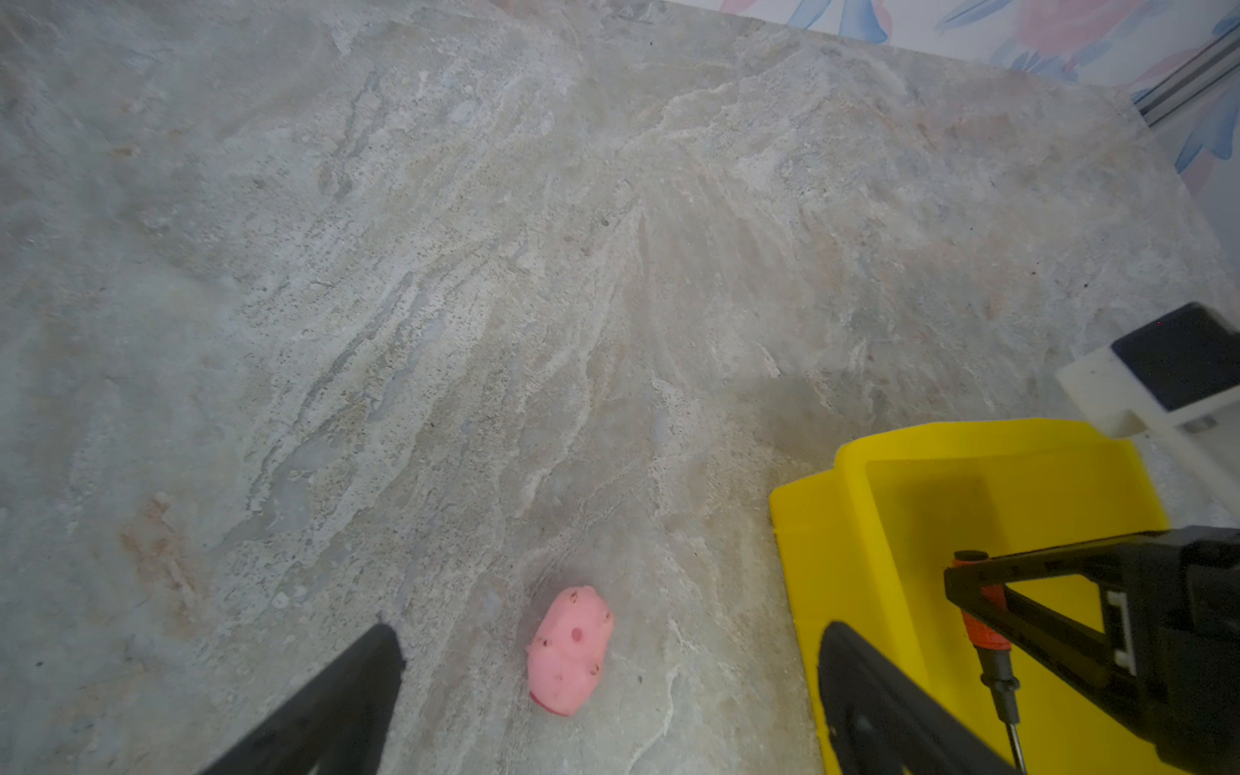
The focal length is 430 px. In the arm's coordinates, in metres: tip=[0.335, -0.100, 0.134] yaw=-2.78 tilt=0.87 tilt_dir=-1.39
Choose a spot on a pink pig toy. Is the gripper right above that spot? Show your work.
Pink pig toy: pixel (566, 650)
Spot straight below the gripper: (559, 617)
Gap right in the image ≈ 0.002 m
Gap up in the image ≈ -0.011 m
Image right, in the arm's axes = (cos(yaw), sin(yaw)) = (cos(-2.78), sin(-2.78)) = (-0.935, -0.354)
Image up, in the arm's axes = (-sin(yaw), cos(yaw)) = (0.354, -0.935)
Move = gap right × image right + gap up × image up = 0.002 × (-0.935, -0.354) + (-0.011) × (0.354, -0.935) = (-0.006, 0.010) m
Target = tip + move = (0.335, -0.100) + (-0.006, 0.010) = (0.329, -0.090) m
Distance to move = √((-0.006)² + 0.010²) = 0.012 m
Lined up (within 0.02 m)? 0.012 < 0.02, so yes
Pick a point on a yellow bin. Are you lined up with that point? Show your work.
Yellow bin: pixel (1001, 488)
Spot straight below the gripper: (559, 617)
Gap right in the image ≈ 0.273 m
Gap up in the image ≈ 0.061 m
Image right, in the arm's axes = (cos(yaw), sin(yaw)) = (cos(-2.78), sin(-2.78)) = (-0.935, -0.354)
Image up, in the arm's axes = (-sin(yaw), cos(yaw)) = (0.354, -0.935)
Move = gap right × image right + gap up × image up = 0.273 × (-0.935, -0.354) + 0.061 × (0.354, -0.935) = (-0.234, -0.154) m
Target = tip + move = (0.335, -0.100) + (-0.234, -0.154) = (0.101, -0.254) m
Distance to move = √((-0.234)² + (-0.154)²) = 0.280 m
Lined up (within 0.02 m)? 0.280 ≥ 0.02, so no
